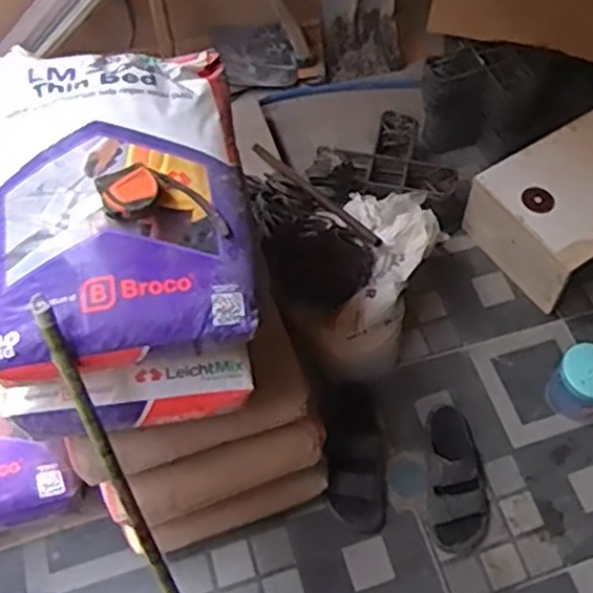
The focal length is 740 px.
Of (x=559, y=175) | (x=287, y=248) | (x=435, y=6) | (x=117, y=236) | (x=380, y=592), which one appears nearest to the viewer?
(x=117, y=236)

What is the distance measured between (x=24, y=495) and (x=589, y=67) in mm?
1794

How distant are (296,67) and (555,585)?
1.641m

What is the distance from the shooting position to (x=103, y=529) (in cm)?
153.0

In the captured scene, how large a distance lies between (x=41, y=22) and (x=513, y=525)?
1.701m

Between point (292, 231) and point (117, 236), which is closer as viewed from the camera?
point (117, 236)

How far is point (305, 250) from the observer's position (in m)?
1.636

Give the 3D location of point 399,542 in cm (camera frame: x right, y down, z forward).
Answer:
(21.4, 50.7, 154.8)

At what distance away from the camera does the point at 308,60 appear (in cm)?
234.4

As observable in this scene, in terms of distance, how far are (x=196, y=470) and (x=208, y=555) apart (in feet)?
1.063

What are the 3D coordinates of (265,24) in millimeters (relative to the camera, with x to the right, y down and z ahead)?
(-103, -885, 2364)

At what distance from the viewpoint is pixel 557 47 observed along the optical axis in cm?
199.1

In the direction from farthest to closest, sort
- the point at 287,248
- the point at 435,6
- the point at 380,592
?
the point at 435,6 > the point at 287,248 > the point at 380,592

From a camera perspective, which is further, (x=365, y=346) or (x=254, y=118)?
(x=254, y=118)

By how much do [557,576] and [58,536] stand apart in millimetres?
1009

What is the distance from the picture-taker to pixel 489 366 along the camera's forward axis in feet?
5.836

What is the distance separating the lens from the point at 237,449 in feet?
4.309

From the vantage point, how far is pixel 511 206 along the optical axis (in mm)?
1788

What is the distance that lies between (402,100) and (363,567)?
1.240 metres

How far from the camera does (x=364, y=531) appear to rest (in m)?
1.557

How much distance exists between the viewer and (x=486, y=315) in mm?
1854

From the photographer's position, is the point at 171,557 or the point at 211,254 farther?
the point at 171,557

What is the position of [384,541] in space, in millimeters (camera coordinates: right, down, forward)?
(183, 504, 1549)
